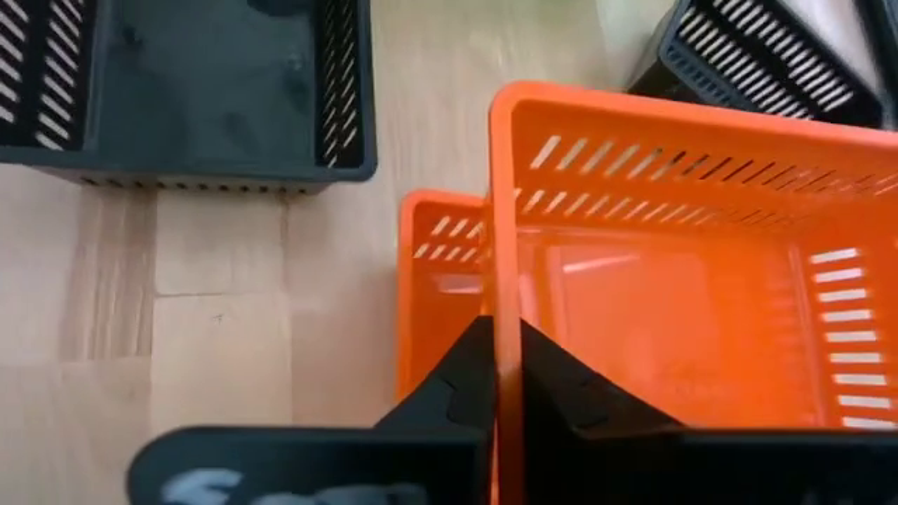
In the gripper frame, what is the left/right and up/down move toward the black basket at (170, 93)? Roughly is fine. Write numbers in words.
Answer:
Left: twelve centimetres and up: five centimetres
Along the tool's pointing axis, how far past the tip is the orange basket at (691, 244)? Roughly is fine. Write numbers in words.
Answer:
Seven centimetres
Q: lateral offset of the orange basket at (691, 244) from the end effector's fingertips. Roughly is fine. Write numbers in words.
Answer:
Right: eight centimetres
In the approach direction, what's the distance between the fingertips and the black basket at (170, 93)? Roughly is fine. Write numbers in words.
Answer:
Nine centimetres
